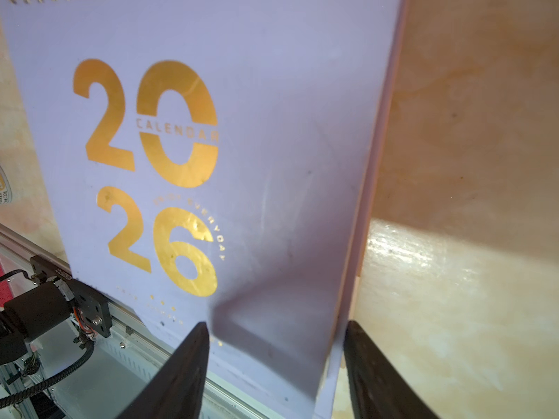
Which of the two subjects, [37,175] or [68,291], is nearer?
[37,175]

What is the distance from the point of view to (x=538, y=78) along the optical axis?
3.74 inches

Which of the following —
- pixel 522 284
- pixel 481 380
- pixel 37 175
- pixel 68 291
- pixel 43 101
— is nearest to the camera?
pixel 43 101

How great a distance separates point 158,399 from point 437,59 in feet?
0.511

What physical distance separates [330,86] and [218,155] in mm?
38

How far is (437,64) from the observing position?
0.347 ft

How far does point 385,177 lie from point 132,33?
0.124 metres

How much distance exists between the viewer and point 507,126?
10.3 cm

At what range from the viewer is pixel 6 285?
53.9cm

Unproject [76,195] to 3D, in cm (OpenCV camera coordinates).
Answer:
(-9.8, -0.6, 11.0)

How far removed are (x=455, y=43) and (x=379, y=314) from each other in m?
0.141

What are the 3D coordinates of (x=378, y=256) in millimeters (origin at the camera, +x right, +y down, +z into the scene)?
(60, 26, 144)

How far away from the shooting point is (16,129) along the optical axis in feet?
0.959

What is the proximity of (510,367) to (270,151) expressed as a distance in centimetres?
17.3

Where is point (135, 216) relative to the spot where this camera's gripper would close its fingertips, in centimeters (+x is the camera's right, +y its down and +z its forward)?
(-6.0, -4.6, 0.3)

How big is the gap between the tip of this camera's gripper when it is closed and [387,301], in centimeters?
8.9

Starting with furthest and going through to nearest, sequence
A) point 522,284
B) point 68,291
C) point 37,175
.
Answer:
point 68,291 > point 37,175 > point 522,284

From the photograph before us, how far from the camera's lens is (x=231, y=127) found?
69mm

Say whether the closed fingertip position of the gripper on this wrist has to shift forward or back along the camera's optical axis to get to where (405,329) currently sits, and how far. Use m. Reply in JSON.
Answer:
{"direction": "forward", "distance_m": 0.055}

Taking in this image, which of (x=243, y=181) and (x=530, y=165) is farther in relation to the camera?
(x=530, y=165)

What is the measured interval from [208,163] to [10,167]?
0.460m

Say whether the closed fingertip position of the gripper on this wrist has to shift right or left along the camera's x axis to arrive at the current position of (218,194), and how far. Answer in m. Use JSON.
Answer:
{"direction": "left", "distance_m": 0.019}

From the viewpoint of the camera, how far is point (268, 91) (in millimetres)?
63

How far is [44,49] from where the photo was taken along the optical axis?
89 mm

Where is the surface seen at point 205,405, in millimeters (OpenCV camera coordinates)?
(-89, 221, 287)

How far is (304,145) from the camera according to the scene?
65mm

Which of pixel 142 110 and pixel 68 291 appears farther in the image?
pixel 68 291
